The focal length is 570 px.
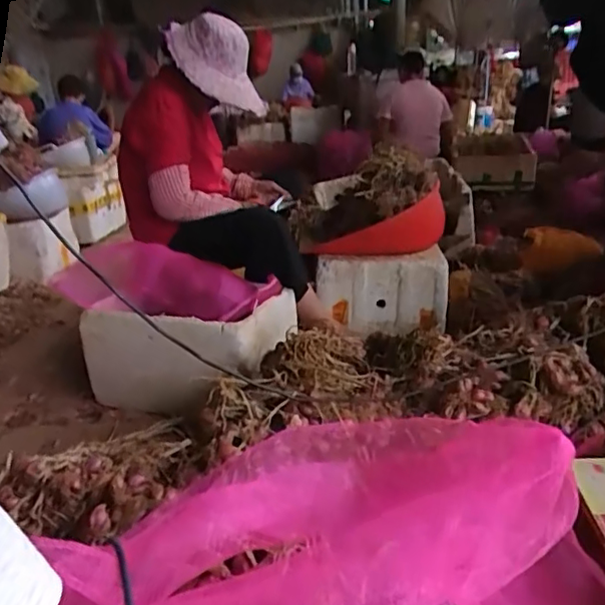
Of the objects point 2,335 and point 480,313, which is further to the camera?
point 2,335

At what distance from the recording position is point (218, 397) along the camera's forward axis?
3.371ft

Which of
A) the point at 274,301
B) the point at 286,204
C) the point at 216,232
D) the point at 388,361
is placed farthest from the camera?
the point at 286,204

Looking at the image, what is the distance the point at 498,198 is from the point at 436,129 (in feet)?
1.403

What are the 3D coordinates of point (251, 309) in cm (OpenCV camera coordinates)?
(-12.0, 1.5, 134.6)

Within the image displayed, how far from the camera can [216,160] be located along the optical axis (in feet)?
5.782

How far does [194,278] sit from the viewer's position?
1.430 metres

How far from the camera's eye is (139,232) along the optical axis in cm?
178.0

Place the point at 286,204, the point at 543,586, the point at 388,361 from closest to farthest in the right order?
the point at 543,586 → the point at 388,361 → the point at 286,204

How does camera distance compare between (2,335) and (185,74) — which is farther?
(2,335)

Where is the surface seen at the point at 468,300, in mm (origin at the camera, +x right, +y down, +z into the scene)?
(500, -5, 1708)

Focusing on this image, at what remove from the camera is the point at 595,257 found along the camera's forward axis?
1865 millimetres

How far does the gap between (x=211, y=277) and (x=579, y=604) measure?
1.018 metres

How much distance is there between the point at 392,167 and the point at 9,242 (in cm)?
158.3

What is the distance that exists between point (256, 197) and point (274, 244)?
284 mm

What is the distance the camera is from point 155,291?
4.784 ft

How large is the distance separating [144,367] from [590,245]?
145.2cm

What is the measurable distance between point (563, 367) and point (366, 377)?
1.156ft

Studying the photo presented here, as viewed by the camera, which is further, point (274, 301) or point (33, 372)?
point (33, 372)

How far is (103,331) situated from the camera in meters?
1.411

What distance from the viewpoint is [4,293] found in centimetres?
206.2

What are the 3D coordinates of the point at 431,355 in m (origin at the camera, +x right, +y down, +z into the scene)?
(0.243, 0.099, 1.067)

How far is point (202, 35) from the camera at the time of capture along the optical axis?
1.487 m
